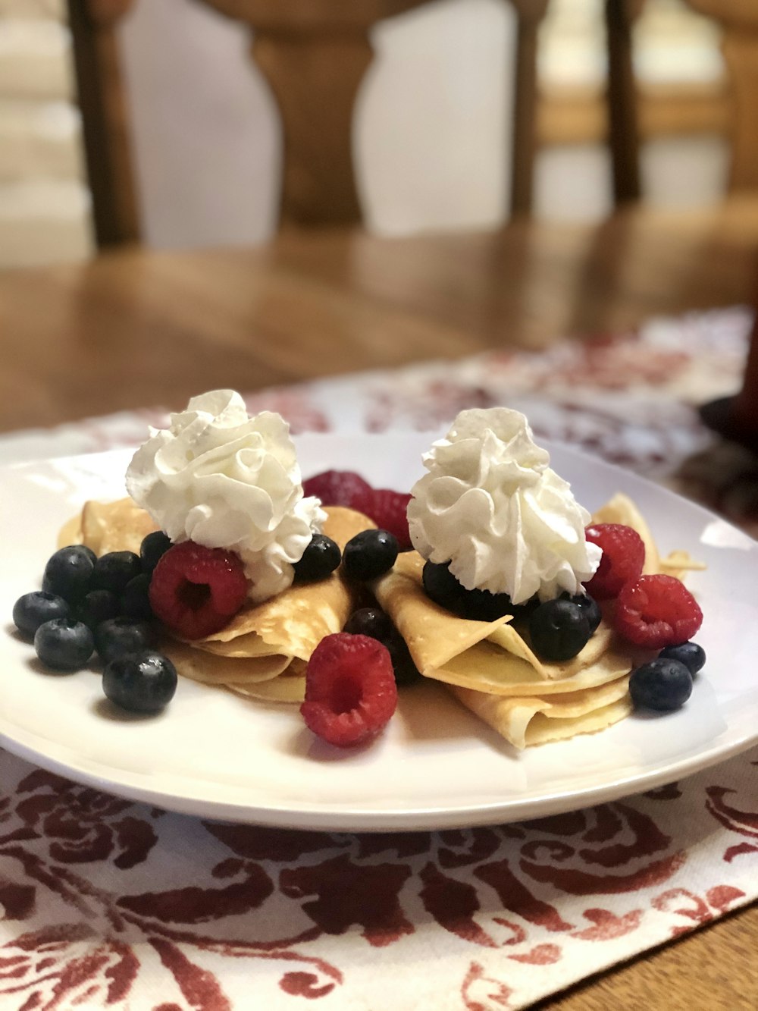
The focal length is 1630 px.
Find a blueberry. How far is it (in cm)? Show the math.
Pixel: (141, 682)
Endpoints: (103, 682), (176, 682)
Span in the image = 176 - 103 = 73 px
Physical span ≈ 1.7 cm
Depth = focal length * physical span / span in the image = 1630 * 1.7 / 73 = 38.0 cm
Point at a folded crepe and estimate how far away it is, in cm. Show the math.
Pixel: (514, 661)
Endpoints: (408, 643), (653, 655)
Span in the image = sqrt((653 - 408)^2 + (655 - 643)^2) = 245 px
Physical span ≈ 5.9 cm
Depth = focal length * physical span / span in the image = 1630 * 5.9 / 245 = 39.3 cm
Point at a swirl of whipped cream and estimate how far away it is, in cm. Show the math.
Pixel: (230, 486)
Endpoints: (171, 416), (299, 557)
Span in the image = sqrt((299 - 171)^2 + (557 - 416)^2) = 190 px
Physical span ≈ 4.9 cm
Depth = focal length * physical span / span in the image = 1630 * 4.9 / 190 = 42.0 cm
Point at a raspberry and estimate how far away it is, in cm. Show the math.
Pixel: (349, 689)
Endpoints: (342, 747), (355, 635)
Span in the image = sqrt((355 - 342)^2 + (747 - 635)^2) = 113 px
Physical span ≈ 2.6 cm
Depth = focal length * physical span / span in the image = 1630 * 2.6 / 113 = 37.5 cm
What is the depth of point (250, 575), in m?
0.420
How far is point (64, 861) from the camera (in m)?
0.352
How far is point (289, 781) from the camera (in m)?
0.354
